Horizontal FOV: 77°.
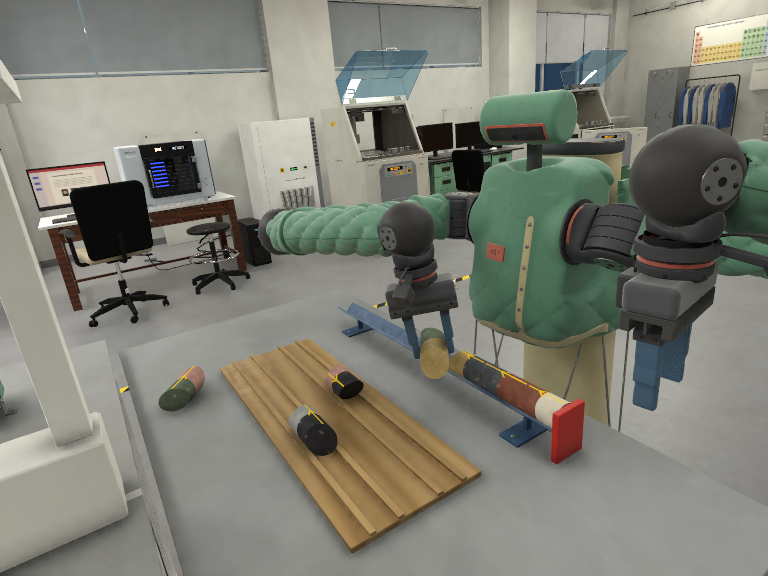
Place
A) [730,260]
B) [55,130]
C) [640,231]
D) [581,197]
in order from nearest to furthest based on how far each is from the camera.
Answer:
1. [730,260]
2. [640,231]
3. [581,197]
4. [55,130]

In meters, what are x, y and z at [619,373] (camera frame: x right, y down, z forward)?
(1.232, 0.447, 2.513)

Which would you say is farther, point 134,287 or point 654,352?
point 134,287

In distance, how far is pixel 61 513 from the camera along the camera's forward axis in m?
0.582

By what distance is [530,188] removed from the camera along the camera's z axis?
3.782 feet

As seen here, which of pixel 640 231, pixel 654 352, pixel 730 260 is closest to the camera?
pixel 654 352

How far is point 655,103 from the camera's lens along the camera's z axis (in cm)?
1002.1

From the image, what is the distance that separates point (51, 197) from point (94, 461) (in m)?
4.553

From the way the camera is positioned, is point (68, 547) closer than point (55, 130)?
Yes

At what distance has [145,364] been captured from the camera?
1.143 metres

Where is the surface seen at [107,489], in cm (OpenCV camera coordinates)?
(-34.8, 25.4, 60.5)

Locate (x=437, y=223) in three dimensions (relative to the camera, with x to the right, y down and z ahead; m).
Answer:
(0.147, -0.177, 1.321)

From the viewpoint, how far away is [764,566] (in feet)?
1.752

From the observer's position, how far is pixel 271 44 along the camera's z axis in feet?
21.550

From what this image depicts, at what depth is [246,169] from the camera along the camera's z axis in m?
6.728

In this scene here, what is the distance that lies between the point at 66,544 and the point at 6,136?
636.1cm

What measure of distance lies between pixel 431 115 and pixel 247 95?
10.660 feet

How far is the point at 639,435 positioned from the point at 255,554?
1.927m

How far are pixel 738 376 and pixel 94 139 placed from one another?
262.62 inches

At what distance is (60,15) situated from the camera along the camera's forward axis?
5399mm

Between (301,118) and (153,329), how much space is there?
390.7cm

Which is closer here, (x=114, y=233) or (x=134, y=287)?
(x=114, y=233)

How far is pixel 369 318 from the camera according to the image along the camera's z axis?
1189 millimetres
